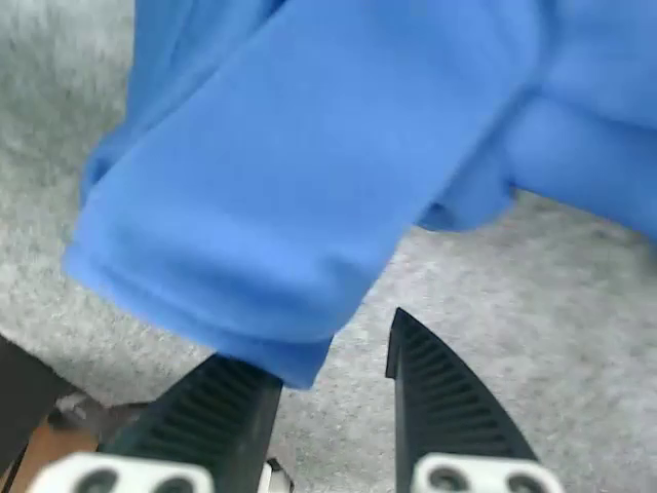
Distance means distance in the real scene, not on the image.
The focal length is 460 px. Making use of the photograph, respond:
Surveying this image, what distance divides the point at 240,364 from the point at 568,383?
0.197m

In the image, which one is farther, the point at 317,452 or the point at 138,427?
the point at 317,452

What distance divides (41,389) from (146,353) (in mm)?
48

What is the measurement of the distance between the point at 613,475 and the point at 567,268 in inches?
6.19

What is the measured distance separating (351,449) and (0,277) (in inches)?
7.79

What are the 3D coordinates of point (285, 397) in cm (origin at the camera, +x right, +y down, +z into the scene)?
(-2.9, 8.1, 24.9)

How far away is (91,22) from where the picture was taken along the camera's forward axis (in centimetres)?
16.2

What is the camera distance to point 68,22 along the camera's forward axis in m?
0.161

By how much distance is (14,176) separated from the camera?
188mm

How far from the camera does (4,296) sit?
21.2 cm

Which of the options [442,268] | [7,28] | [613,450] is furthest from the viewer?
[613,450]

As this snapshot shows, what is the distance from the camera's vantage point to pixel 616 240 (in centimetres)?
19.8

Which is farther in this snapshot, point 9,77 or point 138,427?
point 9,77

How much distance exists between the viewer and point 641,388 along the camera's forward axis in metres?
0.240

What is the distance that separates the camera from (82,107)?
17.6 centimetres

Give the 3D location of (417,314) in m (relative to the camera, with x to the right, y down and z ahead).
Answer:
(0.038, 0.033, 0.223)

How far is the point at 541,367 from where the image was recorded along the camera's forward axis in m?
0.236

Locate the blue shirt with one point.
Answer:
(307,175)
